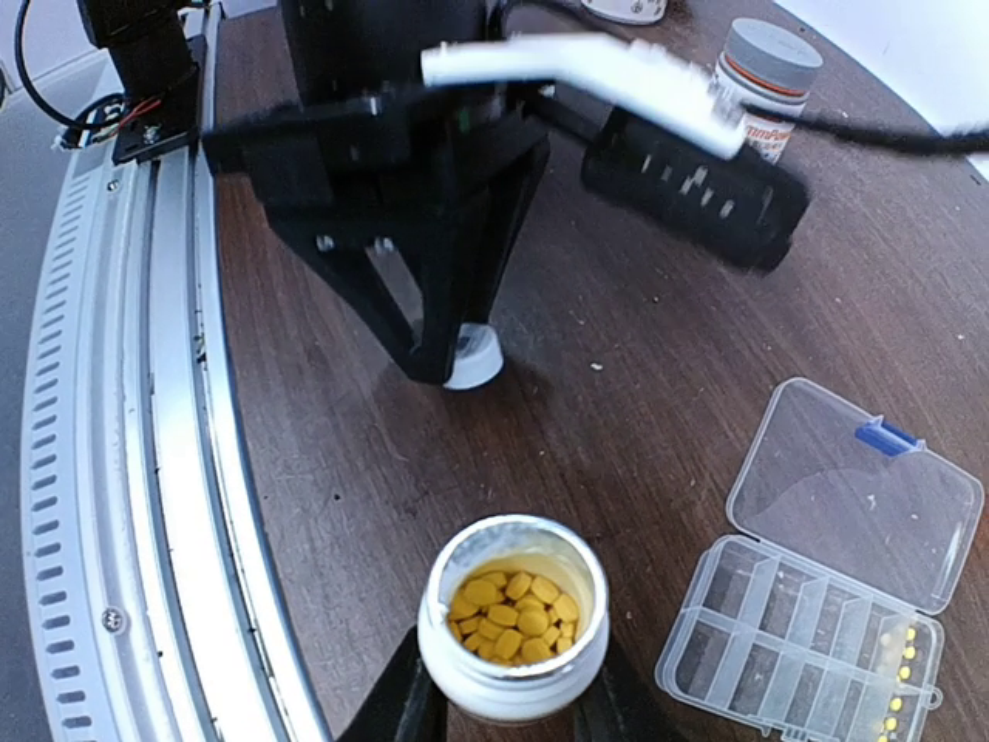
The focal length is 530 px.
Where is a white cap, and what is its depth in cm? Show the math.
Location: (479, 359)
Endpoints: (469, 388), (488, 324)
Span in the image = sqrt((488 - 469)^2 + (388 - 324)^2) = 67 px
Physical span: about 2.4 cm
Depth = focal length * physical span / span in the image = 530 * 2.4 / 67 = 19.0 cm
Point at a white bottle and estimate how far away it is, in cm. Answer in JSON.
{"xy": [496, 694], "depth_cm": 5.8}
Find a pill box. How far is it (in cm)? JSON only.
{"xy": [808, 637], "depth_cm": 15.9}
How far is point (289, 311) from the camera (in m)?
0.235
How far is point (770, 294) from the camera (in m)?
0.258
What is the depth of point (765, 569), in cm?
17.3
